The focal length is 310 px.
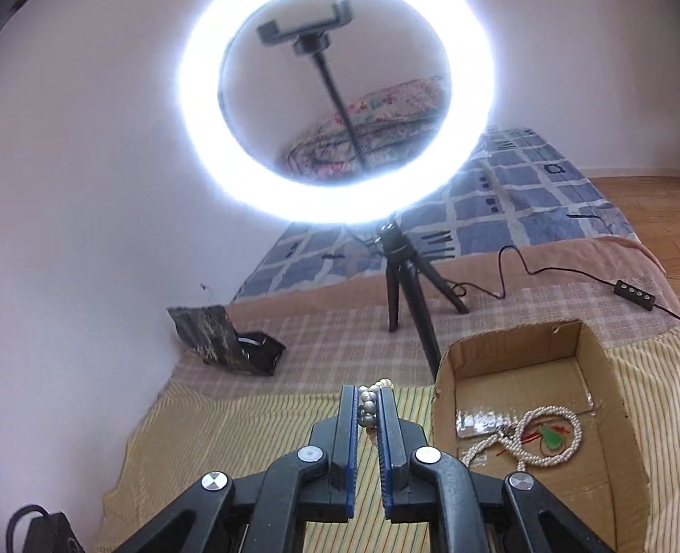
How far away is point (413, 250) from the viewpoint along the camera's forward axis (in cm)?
32.9

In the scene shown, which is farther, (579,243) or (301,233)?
(301,233)

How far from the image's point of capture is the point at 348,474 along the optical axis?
6.5 cm

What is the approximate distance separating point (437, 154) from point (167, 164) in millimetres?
748

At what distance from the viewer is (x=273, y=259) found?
943 mm

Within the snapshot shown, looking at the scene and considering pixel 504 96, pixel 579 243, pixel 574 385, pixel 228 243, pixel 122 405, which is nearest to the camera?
pixel 574 385

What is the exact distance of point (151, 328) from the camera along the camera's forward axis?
61.0 centimetres

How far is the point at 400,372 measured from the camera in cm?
38.4

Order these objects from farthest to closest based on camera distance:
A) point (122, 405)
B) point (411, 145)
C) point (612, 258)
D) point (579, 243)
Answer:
point (411, 145)
point (122, 405)
point (579, 243)
point (612, 258)

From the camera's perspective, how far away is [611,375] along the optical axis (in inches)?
7.23

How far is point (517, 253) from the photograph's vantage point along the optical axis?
0.464 meters

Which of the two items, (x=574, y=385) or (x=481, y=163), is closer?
(x=574, y=385)

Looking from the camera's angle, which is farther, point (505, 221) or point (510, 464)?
point (505, 221)

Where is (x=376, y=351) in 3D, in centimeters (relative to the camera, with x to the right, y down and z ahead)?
(5.3, 10.7, 43.3)

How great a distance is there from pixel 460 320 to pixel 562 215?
1.219 ft

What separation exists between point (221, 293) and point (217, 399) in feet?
1.295

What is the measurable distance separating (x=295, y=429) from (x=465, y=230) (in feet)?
1.695

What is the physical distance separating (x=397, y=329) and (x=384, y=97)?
838 millimetres

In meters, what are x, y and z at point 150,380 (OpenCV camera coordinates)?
(-0.435, 0.219, 0.573)

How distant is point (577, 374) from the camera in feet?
0.824

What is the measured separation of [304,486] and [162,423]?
1.961ft

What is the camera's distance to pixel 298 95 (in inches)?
53.17

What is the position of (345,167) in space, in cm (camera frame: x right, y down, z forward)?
(1.5, -40.2, 108.8)
